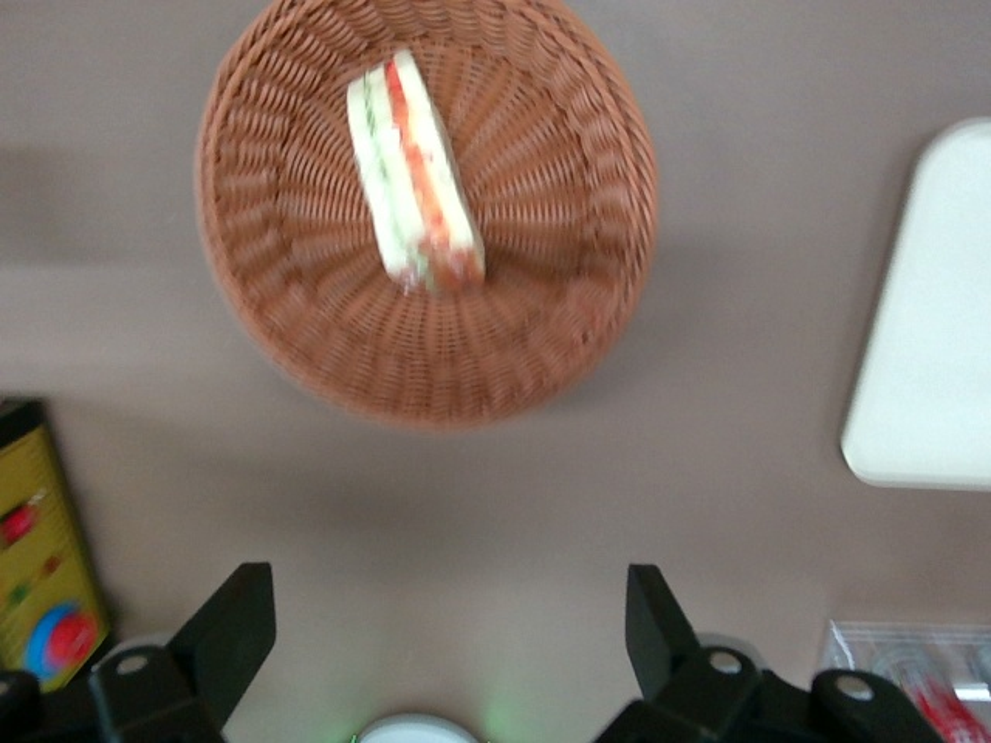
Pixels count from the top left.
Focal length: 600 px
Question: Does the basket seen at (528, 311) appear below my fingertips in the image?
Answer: no

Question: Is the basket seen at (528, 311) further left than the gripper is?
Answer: no

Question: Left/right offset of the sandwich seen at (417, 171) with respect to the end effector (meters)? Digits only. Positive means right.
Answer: -0.033

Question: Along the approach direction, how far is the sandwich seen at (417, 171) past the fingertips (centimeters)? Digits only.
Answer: 19.8

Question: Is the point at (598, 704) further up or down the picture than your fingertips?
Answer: down

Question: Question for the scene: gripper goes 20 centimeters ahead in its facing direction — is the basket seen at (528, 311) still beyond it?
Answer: yes

